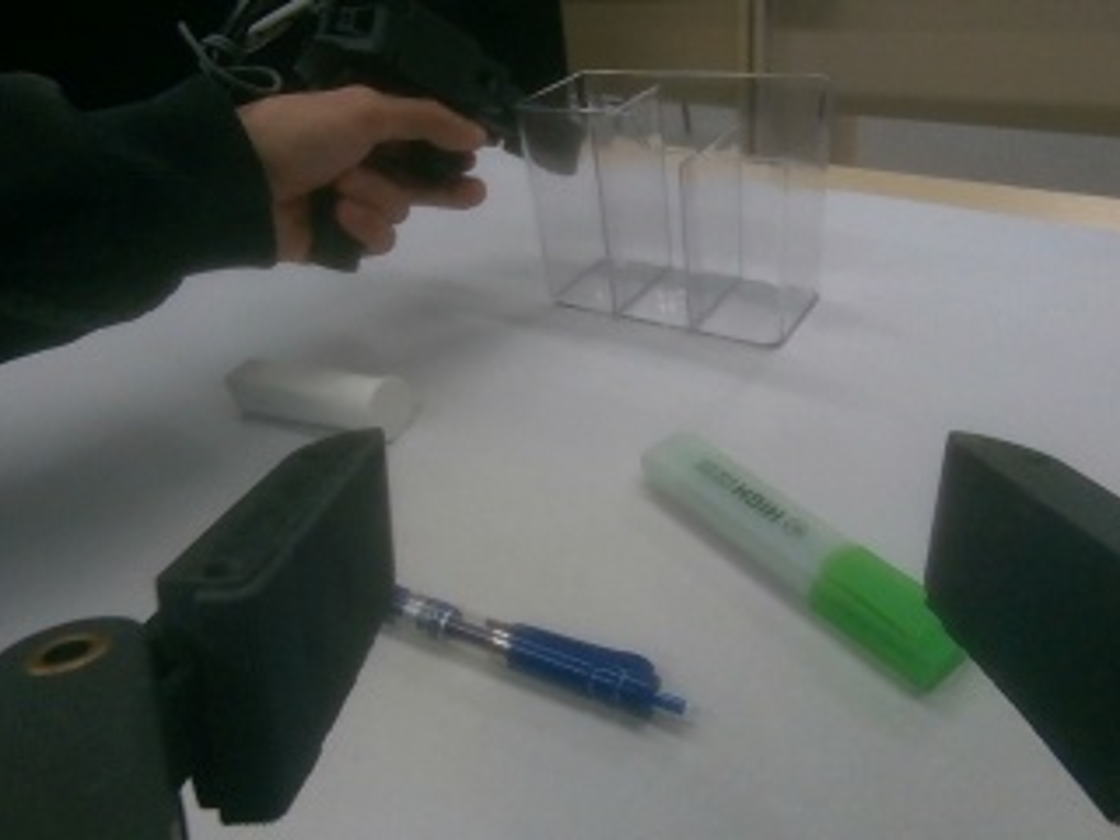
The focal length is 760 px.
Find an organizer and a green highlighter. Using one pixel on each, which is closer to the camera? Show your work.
Organizer: at (677, 159), depth ≈ 30.8 cm
Green highlighter: at (855, 589), depth ≈ 21.0 cm
Comparison: 21.0 < 30.8
Closer: green highlighter
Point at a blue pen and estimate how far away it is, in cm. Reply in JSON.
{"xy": [610, 673], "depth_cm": 20.2}
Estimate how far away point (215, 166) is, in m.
0.293
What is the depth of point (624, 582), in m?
0.242
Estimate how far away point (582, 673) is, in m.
0.205
